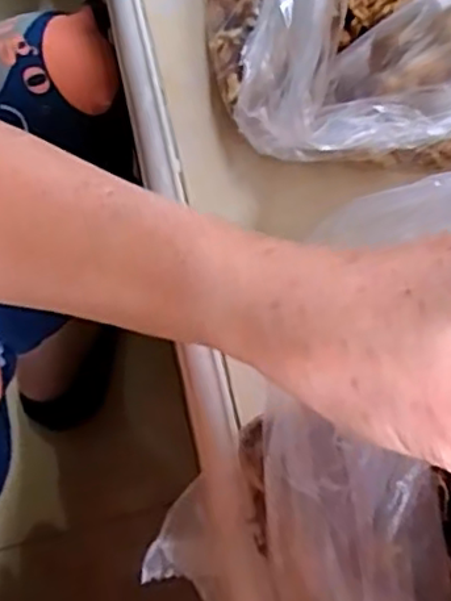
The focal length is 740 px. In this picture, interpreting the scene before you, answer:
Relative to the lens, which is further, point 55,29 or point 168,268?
point 55,29

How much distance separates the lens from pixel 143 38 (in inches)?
13.19

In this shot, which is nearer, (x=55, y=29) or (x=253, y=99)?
(x=253, y=99)

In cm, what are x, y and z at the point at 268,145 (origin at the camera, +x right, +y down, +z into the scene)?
(1.8, -6.3, 29.3)

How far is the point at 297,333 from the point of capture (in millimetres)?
199

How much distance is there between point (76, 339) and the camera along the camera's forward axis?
0.731 metres

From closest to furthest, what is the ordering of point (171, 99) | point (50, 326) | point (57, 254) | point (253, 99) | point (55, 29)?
point (57, 254), point (253, 99), point (171, 99), point (55, 29), point (50, 326)

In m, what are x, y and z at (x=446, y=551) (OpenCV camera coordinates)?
(0.072, 0.079, 0.264)

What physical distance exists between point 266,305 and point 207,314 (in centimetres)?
2.3

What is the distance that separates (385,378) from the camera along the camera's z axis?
192mm

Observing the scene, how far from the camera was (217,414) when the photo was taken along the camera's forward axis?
28.7cm

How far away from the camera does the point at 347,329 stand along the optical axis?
0.636ft

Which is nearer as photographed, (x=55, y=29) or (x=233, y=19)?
(x=233, y=19)

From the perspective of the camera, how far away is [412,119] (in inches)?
10.84

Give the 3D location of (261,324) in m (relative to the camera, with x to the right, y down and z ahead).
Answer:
(0.010, 0.005, 0.204)

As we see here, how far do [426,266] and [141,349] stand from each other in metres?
0.564

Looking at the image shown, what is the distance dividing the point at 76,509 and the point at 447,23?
0.590m

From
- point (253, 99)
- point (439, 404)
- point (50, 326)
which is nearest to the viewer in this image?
point (439, 404)

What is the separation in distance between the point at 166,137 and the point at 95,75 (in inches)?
3.18

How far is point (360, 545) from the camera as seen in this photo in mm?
246

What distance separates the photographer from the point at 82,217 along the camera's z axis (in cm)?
24.4

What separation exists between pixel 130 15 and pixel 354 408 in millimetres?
229

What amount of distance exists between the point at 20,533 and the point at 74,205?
0.560 meters
